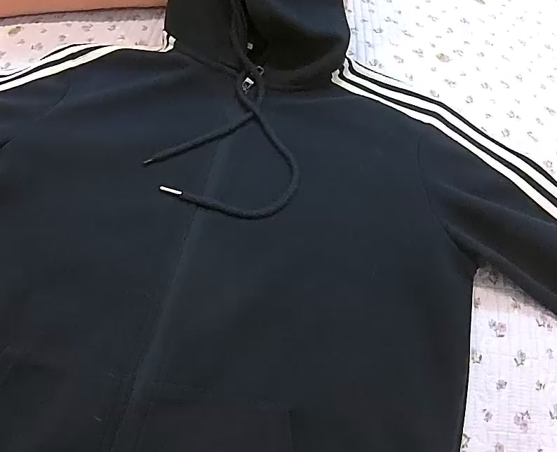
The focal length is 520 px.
Operator: How far is the spot at <254, 382> from me, looking through this camera?
1) 11.2 centimetres
2) 5.7 centimetres
3) 43.1 centimetres
4) 21.9 centimetres
Robot: 3) 43.1 centimetres
Operator: How far is the spot at <104, 261> from me, looking through this camera?
1) 49.1 centimetres
2) 25.6 centimetres
Robot: 1) 49.1 centimetres
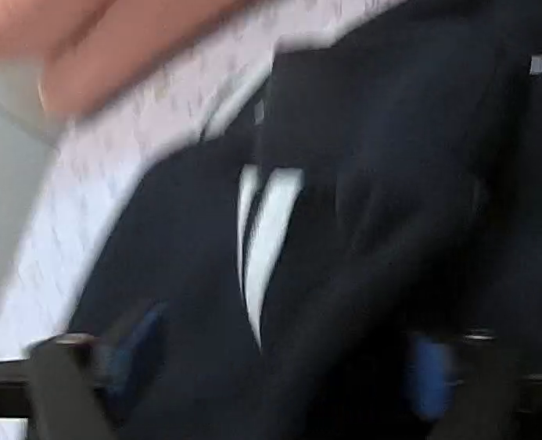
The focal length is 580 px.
Operator: How far is the spot at <324, 17> from me, looking through this camera?
1) 60.9 centimetres
2) 110.9 centimetres
3) 33.5 centimetres
Robot: 3) 33.5 centimetres
Operator: How far is the spot at <166, 30> from me, looking through this camera?
1) 45.7 centimetres
2) 215.2 centimetres
3) 76.5 centimetres
4) 128.3 centimetres
Robot: 1) 45.7 centimetres
